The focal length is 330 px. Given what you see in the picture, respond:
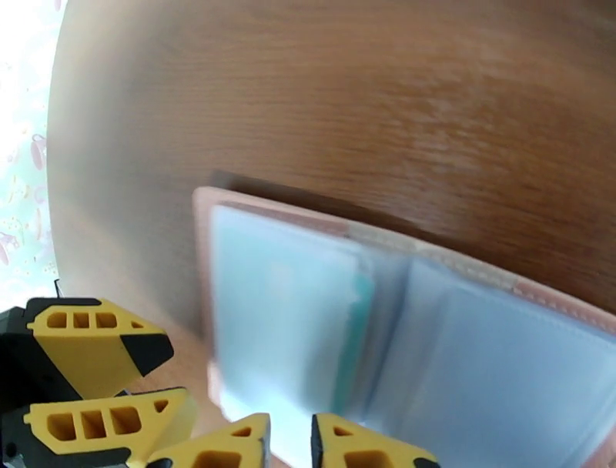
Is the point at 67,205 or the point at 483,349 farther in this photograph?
the point at 67,205

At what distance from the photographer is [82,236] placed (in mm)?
254

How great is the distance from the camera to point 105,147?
17.5 cm

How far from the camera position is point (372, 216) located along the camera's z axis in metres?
0.08

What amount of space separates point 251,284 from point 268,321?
0.01 m

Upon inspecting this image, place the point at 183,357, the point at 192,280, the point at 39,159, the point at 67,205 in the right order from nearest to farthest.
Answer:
the point at 192,280 → the point at 183,357 → the point at 67,205 → the point at 39,159

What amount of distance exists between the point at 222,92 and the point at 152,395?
4.16 inches

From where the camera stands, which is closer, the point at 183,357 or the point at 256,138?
the point at 256,138

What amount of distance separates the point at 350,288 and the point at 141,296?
0.15 metres

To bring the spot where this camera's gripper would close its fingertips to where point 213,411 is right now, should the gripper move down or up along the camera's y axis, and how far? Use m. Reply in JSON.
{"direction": "down", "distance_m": 0.042}

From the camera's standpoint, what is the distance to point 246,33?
8.7 cm

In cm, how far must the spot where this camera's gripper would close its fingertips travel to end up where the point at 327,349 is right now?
2.2

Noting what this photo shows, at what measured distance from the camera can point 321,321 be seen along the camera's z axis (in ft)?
0.30

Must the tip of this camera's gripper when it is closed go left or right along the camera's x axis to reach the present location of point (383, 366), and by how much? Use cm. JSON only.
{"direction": "right", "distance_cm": 2.0}

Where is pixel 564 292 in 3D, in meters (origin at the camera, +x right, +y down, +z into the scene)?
(0.059, 0.009, 0.054)

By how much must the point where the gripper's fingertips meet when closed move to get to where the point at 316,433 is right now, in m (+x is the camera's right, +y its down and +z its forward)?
(0.001, -0.001, -0.013)

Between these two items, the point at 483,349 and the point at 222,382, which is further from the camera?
the point at 222,382

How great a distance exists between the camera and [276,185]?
9.6 centimetres

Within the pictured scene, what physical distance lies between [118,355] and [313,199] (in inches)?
3.97

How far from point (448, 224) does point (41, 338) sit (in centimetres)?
14.1

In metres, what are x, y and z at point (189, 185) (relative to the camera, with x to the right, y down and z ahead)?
(-0.046, -0.027, 0.123)

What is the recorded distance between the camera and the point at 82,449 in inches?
2.39

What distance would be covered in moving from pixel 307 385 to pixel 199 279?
0.214 feet

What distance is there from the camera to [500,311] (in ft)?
0.20

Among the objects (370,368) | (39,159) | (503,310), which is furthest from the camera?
(39,159)

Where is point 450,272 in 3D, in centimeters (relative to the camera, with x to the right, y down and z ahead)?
(3.4, 0.4, 6.9)

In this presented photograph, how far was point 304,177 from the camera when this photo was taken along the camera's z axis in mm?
89
